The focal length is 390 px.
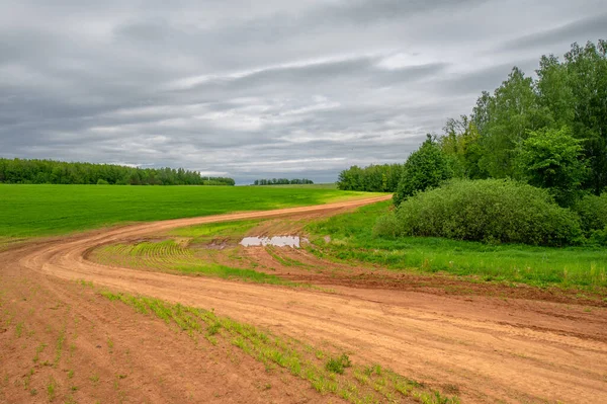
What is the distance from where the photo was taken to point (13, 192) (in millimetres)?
55531

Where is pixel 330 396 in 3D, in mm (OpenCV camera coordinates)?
(411, 2975, 6000)

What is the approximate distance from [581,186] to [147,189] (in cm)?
6717

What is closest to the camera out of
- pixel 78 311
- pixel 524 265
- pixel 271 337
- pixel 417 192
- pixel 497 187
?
pixel 271 337

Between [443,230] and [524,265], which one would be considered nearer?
[524,265]

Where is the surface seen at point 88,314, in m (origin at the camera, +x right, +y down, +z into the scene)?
(-5.46, 2.85, 9.95)

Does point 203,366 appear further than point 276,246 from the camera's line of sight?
No

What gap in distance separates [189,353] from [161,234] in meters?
24.3

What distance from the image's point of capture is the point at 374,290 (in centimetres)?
1341

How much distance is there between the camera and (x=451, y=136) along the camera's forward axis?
66750 mm

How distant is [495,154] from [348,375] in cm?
4375

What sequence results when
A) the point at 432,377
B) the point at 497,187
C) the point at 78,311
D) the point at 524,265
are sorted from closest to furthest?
the point at 432,377, the point at 78,311, the point at 524,265, the point at 497,187

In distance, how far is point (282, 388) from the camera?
6.23 metres

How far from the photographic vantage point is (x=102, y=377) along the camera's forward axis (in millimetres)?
6633

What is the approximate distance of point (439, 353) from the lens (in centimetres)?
755

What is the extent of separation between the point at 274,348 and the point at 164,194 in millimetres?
59607

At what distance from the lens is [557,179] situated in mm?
25031

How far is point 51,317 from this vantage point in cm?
971

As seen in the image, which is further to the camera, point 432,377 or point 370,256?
point 370,256

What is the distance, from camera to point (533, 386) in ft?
20.4

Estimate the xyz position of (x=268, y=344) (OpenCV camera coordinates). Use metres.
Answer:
(-0.71, 2.91, 7.99)

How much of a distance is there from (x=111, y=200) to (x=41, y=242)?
25.4 metres

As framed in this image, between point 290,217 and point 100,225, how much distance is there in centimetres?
1714
